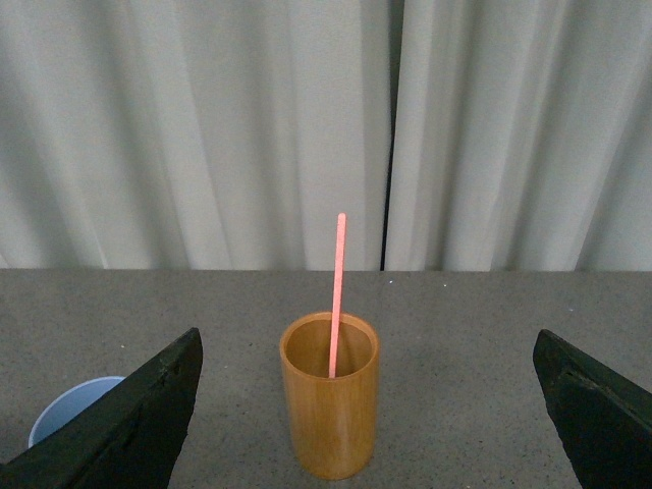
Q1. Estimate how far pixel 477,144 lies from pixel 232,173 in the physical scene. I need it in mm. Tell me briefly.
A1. 347 millimetres or so.

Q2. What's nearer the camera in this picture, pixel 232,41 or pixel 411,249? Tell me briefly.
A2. Pixel 232,41 is closer.

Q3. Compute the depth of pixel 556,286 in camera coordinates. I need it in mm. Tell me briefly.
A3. It's about 606 millimetres away.

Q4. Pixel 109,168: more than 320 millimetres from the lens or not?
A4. yes

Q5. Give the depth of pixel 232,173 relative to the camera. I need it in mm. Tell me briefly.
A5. 576 millimetres from the camera.

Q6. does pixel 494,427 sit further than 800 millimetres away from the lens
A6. no

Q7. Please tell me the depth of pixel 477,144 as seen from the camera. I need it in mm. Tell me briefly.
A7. Estimated at 567 millimetres.

